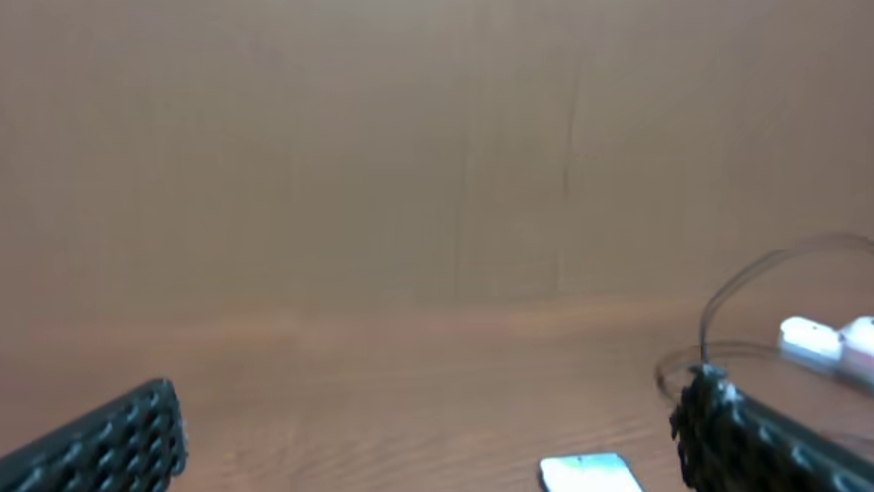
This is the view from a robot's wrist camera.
[request] Up-down offset from the TCP line to the phone at (587, 477), per the wrist camera? Use a full sentence.
[reply] From the hand camera's perspective, the phone at (587, 477) is offset from the gripper centerline by 0.280 m down.
[request] left or right of the jaws: the phone at (587, 477)
Use a full sentence.
[reply] From the hand's current position, the phone at (587, 477) is to the right.
[request] With 0.1 m more along my pointing direction, would I still be short of the phone at (587, 477)? Return a boolean.
[reply] true
